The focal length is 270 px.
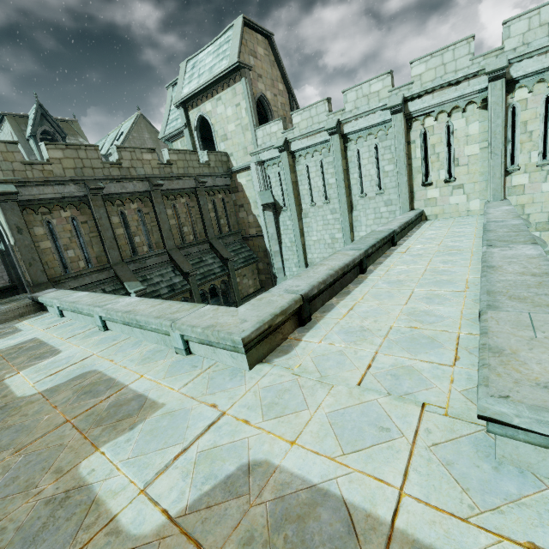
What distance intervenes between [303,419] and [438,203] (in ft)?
46.3

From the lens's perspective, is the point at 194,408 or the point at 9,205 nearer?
the point at 194,408

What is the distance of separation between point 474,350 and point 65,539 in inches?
171

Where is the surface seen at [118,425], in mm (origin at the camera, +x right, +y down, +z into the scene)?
(-1829, 1768, 3225)

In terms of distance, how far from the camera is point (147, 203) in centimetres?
1551

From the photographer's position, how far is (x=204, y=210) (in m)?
18.3

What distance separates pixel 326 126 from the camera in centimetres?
1466

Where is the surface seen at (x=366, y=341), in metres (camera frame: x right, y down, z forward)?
(1.32, 0.96, 3.92)

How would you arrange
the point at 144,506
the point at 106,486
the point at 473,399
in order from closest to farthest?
the point at 144,506
the point at 106,486
the point at 473,399

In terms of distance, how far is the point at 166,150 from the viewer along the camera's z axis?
1628 cm

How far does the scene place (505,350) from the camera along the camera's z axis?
2.34 metres

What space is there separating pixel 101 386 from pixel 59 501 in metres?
1.90

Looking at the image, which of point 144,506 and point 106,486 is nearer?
point 144,506

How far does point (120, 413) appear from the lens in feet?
11.3

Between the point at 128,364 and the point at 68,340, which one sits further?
the point at 68,340

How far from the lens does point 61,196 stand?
12.2m

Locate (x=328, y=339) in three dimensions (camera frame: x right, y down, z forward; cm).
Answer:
(83, 99, 419)

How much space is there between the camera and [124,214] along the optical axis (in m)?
14.5

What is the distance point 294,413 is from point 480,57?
1529 centimetres

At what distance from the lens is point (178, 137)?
22.2m

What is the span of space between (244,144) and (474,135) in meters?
13.2

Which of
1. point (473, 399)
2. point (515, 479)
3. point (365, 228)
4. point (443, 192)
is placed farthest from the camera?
point (365, 228)

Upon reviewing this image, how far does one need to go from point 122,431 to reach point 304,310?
120 inches
